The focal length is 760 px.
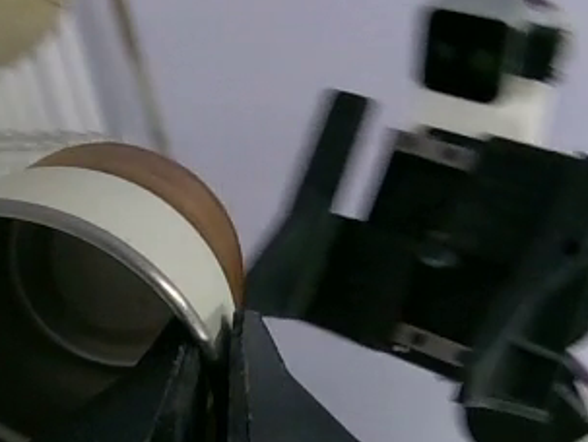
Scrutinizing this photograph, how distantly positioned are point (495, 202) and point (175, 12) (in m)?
0.59

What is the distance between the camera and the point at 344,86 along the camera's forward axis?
2.603ft

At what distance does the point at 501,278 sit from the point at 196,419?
0.796 feet

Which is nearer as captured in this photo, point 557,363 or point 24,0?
point 557,363

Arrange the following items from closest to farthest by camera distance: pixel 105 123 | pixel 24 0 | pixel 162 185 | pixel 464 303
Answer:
pixel 162 185, pixel 464 303, pixel 24 0, pixel 105 123

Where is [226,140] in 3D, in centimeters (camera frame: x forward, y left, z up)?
(82.4, 7.4, 8.7)

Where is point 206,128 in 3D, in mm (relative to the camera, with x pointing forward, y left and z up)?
(826, 96, 100)

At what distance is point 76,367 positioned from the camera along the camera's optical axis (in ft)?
0.60

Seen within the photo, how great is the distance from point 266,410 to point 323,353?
2.452 feet

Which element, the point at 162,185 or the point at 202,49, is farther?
the point at 202,49

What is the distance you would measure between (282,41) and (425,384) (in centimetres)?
39.3

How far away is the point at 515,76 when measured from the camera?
0.33 m

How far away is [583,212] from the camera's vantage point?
0.945 ft

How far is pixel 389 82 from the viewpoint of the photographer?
0.78 meters

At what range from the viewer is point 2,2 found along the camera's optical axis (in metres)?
0.52

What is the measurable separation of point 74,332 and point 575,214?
0.629ft

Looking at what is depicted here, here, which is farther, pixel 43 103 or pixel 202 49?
pixel 202 49

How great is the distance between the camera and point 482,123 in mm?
341

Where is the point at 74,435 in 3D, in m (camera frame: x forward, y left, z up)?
(0.083, 0.024, -0.024)

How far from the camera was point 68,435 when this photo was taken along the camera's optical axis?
0.08 metres

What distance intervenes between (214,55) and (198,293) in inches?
28.11

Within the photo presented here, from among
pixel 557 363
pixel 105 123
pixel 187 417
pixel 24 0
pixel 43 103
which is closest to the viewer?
pixel 187 417

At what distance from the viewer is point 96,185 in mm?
144
